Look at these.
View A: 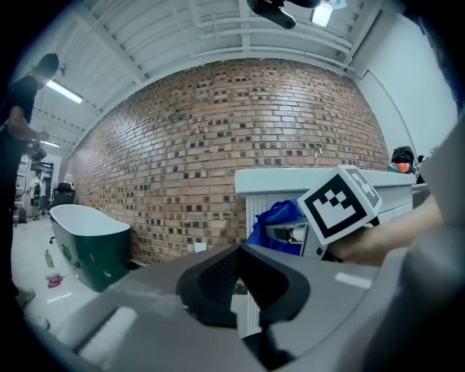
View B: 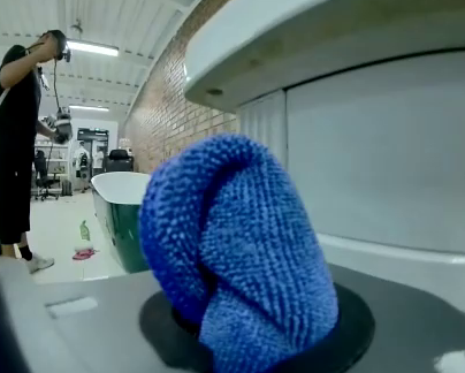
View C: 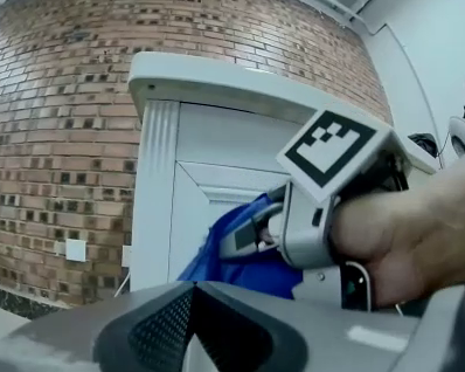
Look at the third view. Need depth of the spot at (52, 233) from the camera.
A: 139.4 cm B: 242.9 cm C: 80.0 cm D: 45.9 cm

D

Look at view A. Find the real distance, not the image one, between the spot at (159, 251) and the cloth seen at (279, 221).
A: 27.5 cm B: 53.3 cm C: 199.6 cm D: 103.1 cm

D

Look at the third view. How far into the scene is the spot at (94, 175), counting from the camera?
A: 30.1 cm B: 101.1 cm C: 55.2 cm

C

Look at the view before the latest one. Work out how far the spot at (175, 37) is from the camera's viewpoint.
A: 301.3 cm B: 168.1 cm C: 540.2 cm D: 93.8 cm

B

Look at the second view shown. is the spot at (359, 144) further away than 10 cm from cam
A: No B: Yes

A

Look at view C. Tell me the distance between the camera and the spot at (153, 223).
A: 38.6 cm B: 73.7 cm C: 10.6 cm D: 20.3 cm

D

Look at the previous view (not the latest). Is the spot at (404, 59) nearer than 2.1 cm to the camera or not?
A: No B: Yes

A

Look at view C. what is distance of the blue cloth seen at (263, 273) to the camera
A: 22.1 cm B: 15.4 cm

B

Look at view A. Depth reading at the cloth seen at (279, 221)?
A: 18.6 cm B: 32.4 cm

A

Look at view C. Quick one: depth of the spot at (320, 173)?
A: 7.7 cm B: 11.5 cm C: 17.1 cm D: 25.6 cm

B

